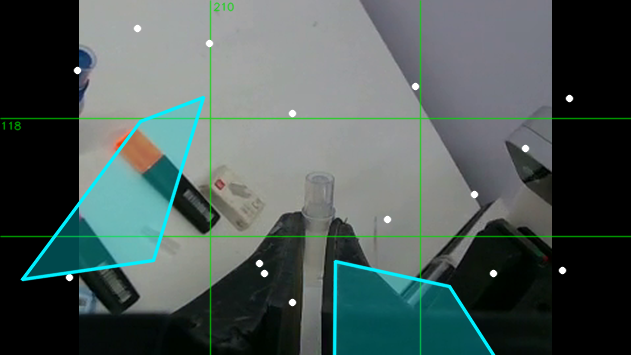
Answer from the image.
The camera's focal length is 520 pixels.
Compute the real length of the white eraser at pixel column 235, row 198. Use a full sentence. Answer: The physical length of the white eraser at pixel column 235, row 198 comes to roughly 5.7 cm.
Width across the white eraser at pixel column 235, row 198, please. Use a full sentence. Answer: The width of the white eraser at pixel column 235, row 198 is 3.3 cm.
